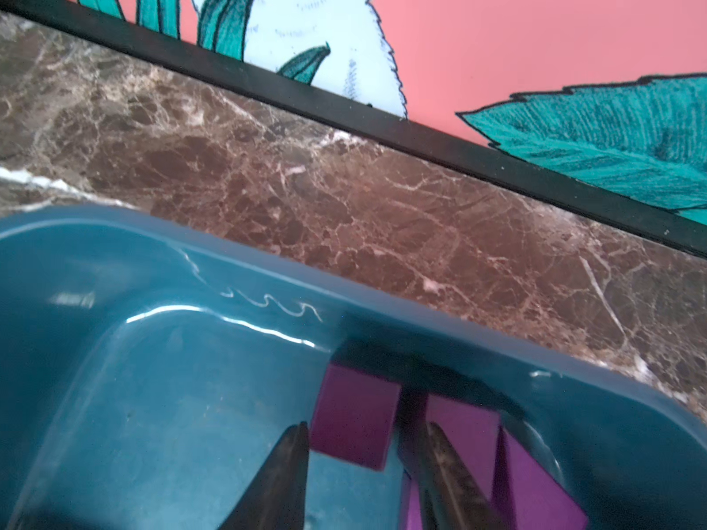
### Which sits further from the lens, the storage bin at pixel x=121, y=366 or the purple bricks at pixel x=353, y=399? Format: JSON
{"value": "storage bin"}

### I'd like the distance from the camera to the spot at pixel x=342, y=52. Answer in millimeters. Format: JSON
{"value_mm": 182}

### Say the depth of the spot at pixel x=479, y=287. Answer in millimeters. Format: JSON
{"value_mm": 156}

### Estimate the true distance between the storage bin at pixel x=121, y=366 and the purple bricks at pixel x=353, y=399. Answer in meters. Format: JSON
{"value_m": 0.103}

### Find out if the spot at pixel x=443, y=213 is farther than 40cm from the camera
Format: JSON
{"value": false}

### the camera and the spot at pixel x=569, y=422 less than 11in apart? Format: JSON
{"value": true}

